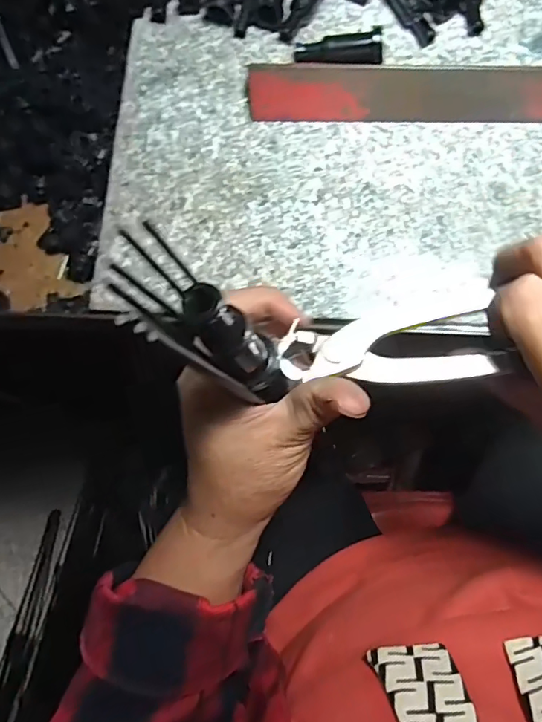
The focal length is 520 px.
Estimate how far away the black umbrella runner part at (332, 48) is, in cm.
38.3
